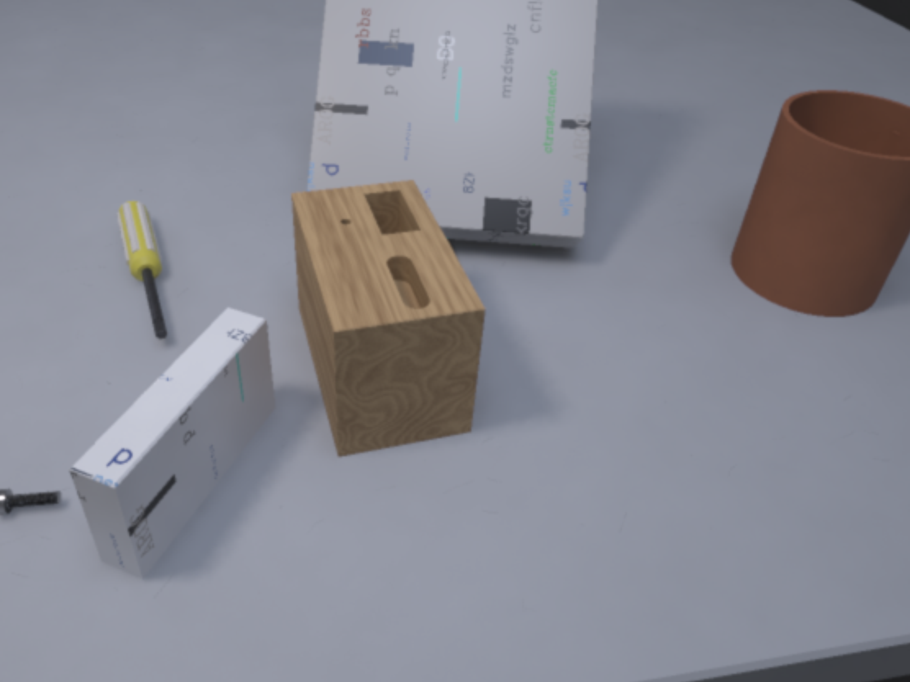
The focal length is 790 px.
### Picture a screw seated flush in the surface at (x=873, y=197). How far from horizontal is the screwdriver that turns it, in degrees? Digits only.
0

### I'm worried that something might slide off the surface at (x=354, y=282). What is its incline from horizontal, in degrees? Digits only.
0

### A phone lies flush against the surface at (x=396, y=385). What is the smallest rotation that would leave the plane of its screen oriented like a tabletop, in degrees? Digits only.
90

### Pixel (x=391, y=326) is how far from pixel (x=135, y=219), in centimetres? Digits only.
20.9

